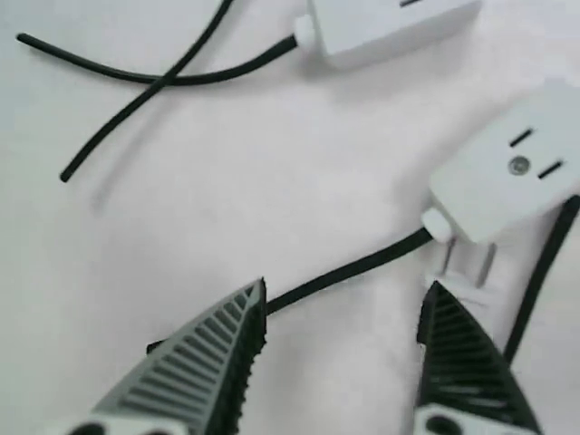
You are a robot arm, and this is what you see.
**Question:** What depth would a depth sensor at the camera report for the white socket block at (x=507, y=173) in millimetres? No need to be exact.
**Answer:** 106 millimeters

**Question:** Need to know how much deeper the surface at (x=82, y=209) is than the surface at (x=423, y=233). I need it in millimetres. No need to be exact.
**Answer:** 24 millimeters

**Question:** What distance is the surface at (x=323, y=272) from the camera at in millimetres? No need to be exact.
**Answer:** 138 millimeters

**Question:** Distance between the surface at (x=454, y=378) and the white socket block at (x=507, y=173) please
I need it in millimetres. No need to be exact.
**Answer:** 53 millimeters

**Question:** Is the surface at (x=553, y=98) nearer the camera than the surface at (x=425, y=142), or is it the reverse?
**Answer:** The surface at (x=553, y=98)

**Question:** I'm trying to figure out if the surface at (x=454, y=378) or the surface at (x=295, y=319) is closer to the camera. Which?
**Answer:** The surface at (x=454, y=378)

